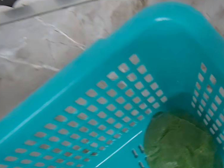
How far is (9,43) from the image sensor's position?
1.201ft

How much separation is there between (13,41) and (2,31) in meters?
0.033

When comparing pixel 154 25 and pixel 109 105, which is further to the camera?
pixel 109 105

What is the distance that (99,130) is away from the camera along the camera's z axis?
20.2 cm

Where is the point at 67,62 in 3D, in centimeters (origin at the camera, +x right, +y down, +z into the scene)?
(-5.7, -2.6, 30.5)

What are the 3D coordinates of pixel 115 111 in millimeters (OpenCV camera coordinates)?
(4, 25, 192)

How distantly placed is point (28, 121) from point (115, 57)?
0.080 metres

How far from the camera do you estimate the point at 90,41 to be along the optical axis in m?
0.300

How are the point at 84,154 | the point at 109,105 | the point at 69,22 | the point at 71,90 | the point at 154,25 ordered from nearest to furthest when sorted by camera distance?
the point at 154,25 < the point at 71,90 < the point at 109,105 < the point at 84,154 < the point at 69,22

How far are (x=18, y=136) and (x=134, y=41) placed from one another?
0.114 metres

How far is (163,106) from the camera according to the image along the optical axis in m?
0.210

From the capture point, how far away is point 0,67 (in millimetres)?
359

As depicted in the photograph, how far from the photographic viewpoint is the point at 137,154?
219mm

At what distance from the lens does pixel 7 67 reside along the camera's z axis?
35.3 centimetres

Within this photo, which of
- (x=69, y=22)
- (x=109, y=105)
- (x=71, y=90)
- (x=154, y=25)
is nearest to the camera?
(x=154, y=25)

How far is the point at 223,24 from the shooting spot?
220 mm

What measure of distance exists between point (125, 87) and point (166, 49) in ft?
0.159

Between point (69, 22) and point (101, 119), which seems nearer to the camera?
point (101, 119)

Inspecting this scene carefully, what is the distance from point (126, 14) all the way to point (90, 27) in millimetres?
54

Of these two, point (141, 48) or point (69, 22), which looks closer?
point (141, 48)

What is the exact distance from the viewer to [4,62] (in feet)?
1.174

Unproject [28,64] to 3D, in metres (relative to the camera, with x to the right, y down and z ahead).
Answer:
(-0.116, -0.024, 0.336)

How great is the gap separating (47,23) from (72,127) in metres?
0.206
